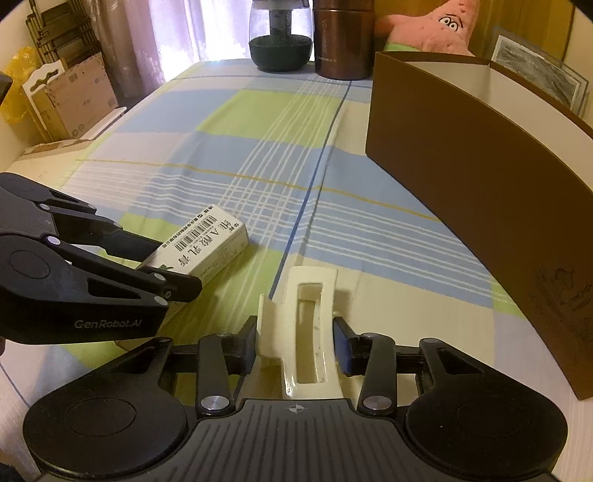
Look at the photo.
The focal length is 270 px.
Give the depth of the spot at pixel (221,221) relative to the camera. Looks like 7.9 in.
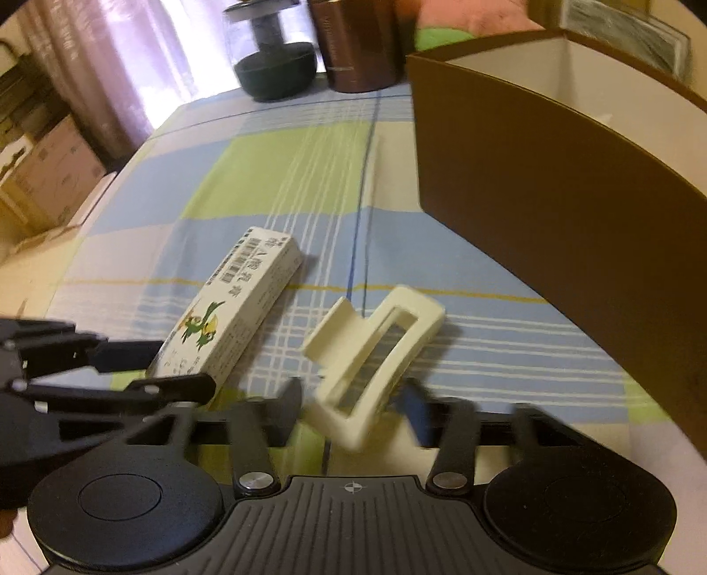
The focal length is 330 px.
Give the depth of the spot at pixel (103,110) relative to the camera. Looks like 46.1 in.
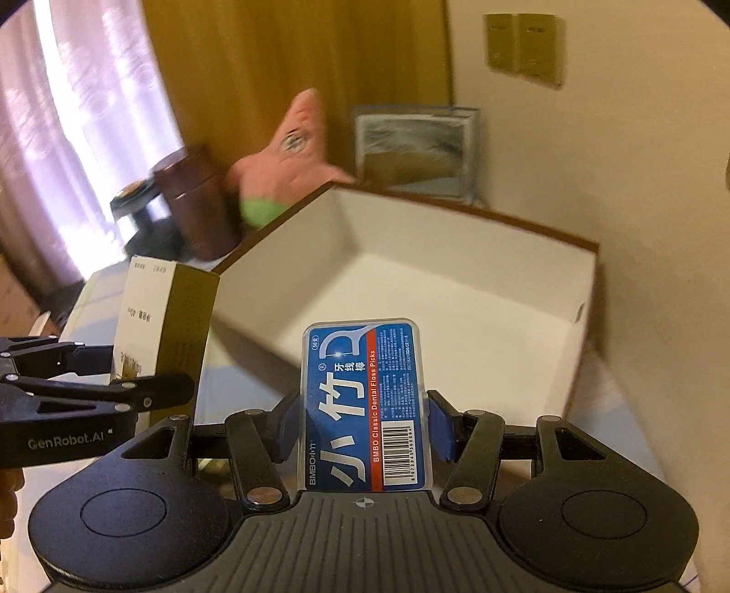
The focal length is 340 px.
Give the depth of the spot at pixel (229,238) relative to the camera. Looks like 21.7 in.
